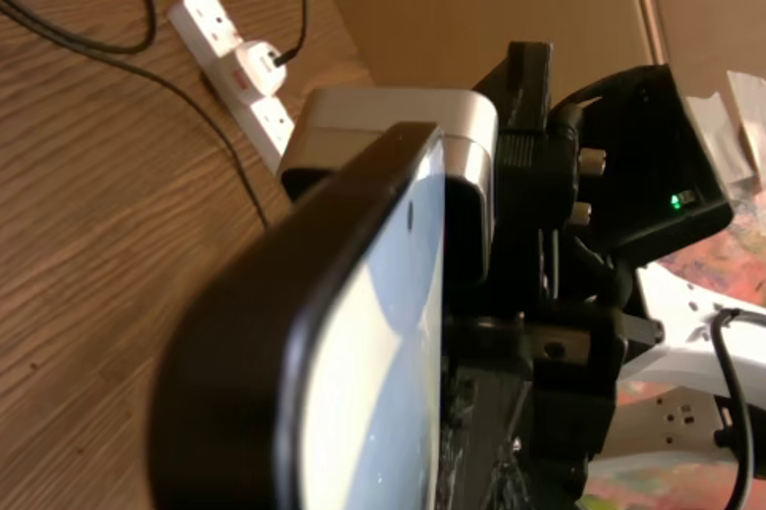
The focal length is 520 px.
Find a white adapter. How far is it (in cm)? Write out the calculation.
Pixel: (243, 73)
Endpoints: (217, 94), (274, 58)
Size in the image = √((274 - 217)² + (94 - 58)²) = 67 px
True size ≈ 6.5 cm
Distance from the camera = focal length · true size / size in the image = 520 · 6.5 / 67 = 50.4 cm
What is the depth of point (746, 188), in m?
0.878
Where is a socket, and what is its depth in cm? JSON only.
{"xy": [266, 127], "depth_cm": 52.4}
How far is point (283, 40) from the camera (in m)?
0.639
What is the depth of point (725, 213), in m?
0.192
